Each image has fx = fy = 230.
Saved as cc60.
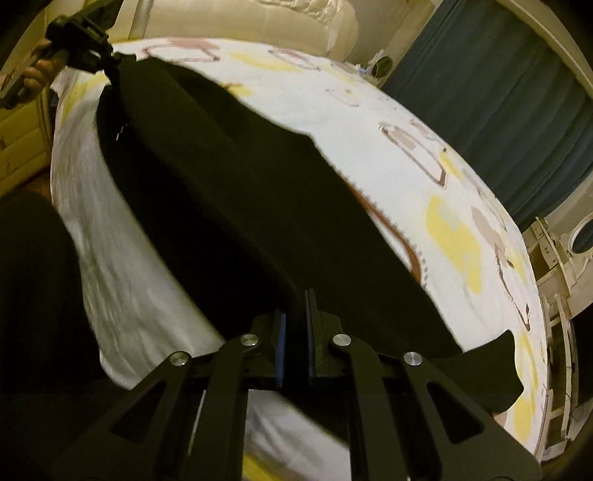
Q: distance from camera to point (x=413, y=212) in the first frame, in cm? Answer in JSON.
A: {"answer_cm": 32.4}
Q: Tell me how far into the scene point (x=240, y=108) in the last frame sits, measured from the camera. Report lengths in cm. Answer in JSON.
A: {"answer_cm": 25.4}
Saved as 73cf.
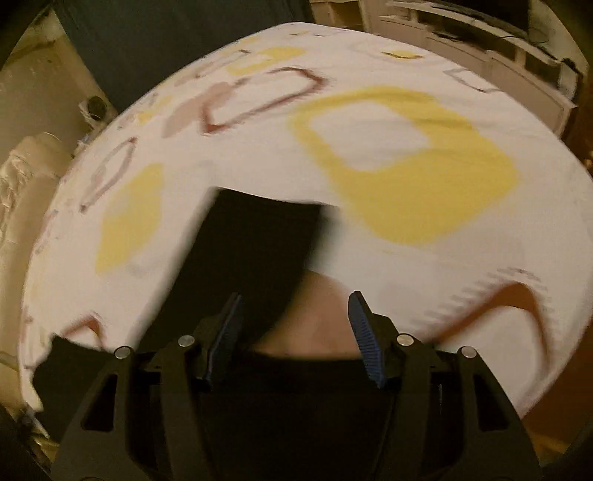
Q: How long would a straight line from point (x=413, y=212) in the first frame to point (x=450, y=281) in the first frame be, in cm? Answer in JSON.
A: {"answer_cm": 12.4}
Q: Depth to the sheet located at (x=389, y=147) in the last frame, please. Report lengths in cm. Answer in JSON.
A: {"answer_cm": 20.9}
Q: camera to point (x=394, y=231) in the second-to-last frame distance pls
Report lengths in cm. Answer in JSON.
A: {"answer_cm": 26.8}
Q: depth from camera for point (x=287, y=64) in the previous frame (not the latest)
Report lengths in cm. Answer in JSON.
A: {"answer_cm": 68.6}
